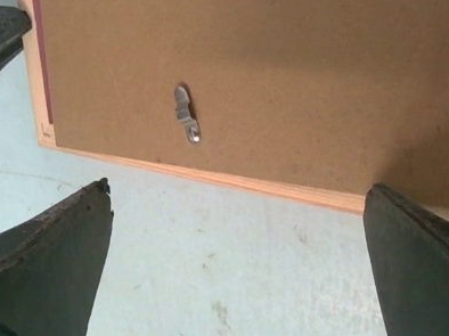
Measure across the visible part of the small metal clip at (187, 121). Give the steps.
Actual size ≈ 2.4 cm
Endpoints: (177, 86), (194, 143)
Size in pixels = √((194 - 177)² + (143 - 86)²) = 59 px
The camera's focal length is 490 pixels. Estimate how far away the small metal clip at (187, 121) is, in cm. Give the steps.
Distance from the camera = focal length × actual size / size in pixels = 490 × 2.4 / 59 = 19.9 cm
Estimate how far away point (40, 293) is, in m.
0.096
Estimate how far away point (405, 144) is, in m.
0.144
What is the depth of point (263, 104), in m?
0.173
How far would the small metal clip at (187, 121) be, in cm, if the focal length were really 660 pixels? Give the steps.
Distance from the camera = focal length × actual size / size in pixels = 660 × 2.4 / 59 = 26.8 cm
